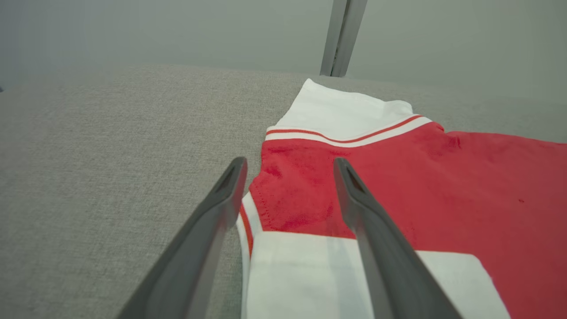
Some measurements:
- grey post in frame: yes
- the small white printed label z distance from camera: not in frame
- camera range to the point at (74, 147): 0.174 m
